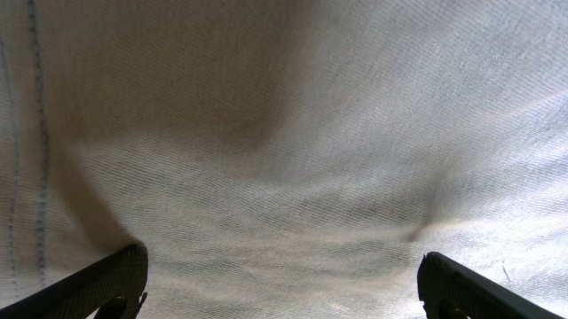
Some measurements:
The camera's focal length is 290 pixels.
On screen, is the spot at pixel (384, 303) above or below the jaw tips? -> In the camera image, the spot at pixel (384, 303) is below the jaw tips.
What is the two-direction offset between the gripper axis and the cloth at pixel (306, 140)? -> Go 7 mm to the right and 41 mm up.
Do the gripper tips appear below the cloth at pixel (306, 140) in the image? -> Yes.
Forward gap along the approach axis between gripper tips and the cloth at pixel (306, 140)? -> Looks like 5 mm.
